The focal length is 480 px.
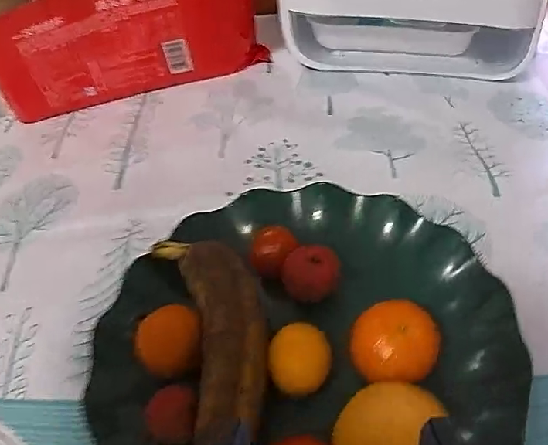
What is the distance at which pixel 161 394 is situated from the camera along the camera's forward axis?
8.74 inches

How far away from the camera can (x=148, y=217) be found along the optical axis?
13.82 inches

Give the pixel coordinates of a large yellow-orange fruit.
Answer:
[382,439]

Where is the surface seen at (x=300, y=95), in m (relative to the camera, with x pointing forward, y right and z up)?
(0.435, 0.022, 0.120)

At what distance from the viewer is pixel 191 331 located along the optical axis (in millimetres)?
239

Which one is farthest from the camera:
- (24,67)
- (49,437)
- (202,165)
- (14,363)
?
(24,67)

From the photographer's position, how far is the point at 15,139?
1.546 feet

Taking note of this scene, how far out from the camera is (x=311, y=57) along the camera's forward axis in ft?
1.484

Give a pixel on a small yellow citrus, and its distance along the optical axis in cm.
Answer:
[301, 360], 22.1 cm

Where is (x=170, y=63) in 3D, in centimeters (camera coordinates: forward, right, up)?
(45.2, -10.6, 16.2)

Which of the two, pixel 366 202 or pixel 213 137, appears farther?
pixel 213 137

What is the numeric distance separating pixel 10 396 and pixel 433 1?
1.454ft

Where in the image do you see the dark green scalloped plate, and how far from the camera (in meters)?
[456, 254], 0.265 meters

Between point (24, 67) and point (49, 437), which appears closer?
point (49, 437)

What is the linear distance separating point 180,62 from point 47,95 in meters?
0.149

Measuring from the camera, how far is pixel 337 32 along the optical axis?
43.1cm

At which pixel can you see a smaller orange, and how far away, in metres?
[168, 341], 0.235 metres

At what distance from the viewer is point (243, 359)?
0.723 feet

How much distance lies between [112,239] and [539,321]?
301mm

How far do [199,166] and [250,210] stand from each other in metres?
0.096

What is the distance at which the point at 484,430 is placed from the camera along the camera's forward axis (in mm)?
196
